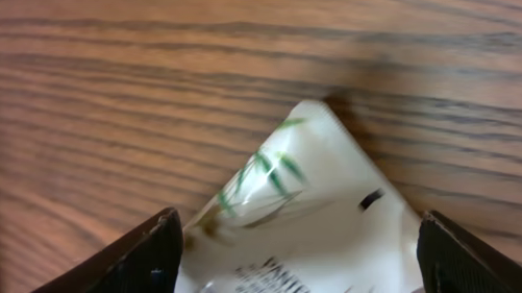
<question>How far to the left or right of where the gripper is pointing is the cream Pantene tube (millimeters)? Use a full sentence.</question>
<answer>To be in line with the cream Pantene tube, the fingertips should slide 2 mm right.</answer>
<question>What is the forward (approach-axis) distance from the jaw tips to the cream Pantene tube (millimeters)? Use a full sentence.</question>
<answer>Along where the gripper points, the separation between its tips and the cream Pantene tube is 5 mm.</answer>
<question>Tell me whether the cream Pantene tube is above or below the gripper axis in the wrist view, and how far. Measure in millimeters. Use a full sentence.</question>
<answer>In the end effector frame, the vertical misalignment between the approach axis and the cream Pantene tube is 6 mm down.</answer>
